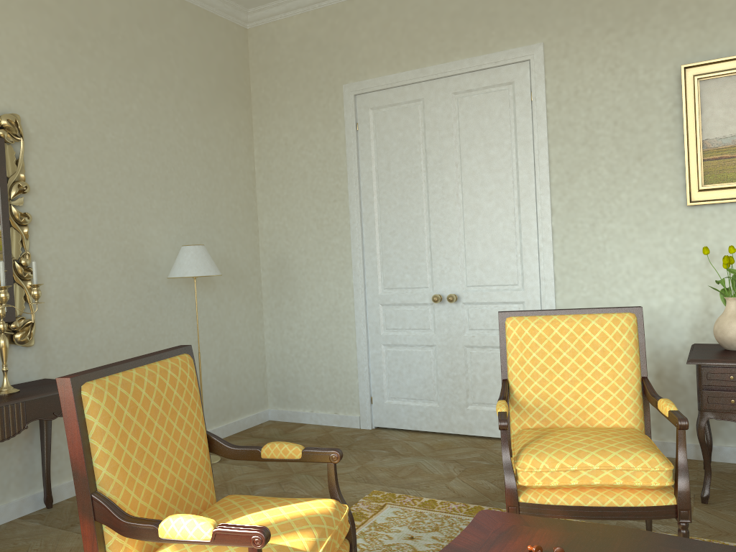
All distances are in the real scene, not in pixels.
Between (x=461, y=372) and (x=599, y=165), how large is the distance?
5.86ft

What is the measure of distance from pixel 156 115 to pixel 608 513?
3.96 meters

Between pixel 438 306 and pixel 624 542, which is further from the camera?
pixel 438 306

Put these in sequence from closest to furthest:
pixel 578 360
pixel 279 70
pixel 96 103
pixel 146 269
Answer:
pixel 578 360, pixel 96 103, pixel 146 269, pixel 279 70

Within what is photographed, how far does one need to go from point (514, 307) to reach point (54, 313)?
3.07m

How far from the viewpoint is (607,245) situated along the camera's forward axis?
428 centimetres

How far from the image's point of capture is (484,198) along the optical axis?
4689mm

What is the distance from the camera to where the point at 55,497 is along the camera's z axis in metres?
3.87

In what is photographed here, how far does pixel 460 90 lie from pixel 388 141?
27.1 inches

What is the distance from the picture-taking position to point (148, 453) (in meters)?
1.96

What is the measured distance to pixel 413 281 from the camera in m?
5.00

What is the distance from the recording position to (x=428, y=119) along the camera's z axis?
4874 millimetres

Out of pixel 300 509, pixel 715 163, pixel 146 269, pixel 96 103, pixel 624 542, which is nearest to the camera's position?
pixel 624 542

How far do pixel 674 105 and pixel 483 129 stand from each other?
127 centimetres

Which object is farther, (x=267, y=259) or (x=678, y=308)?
(x=267, y=259)

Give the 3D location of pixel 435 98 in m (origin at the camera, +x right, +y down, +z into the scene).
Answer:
(0.52, -1.35, 4.84)

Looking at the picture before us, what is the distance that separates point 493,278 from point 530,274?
273mm

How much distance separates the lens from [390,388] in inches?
202

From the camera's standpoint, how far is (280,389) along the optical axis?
5655 millimetres

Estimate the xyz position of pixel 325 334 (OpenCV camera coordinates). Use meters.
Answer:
(-0.36, 0.50, 5.40)

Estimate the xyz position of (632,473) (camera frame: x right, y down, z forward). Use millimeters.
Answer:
(1012, 754, 2435)

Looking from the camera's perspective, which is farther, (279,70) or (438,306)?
(279,70)

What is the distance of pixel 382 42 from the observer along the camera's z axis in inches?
198
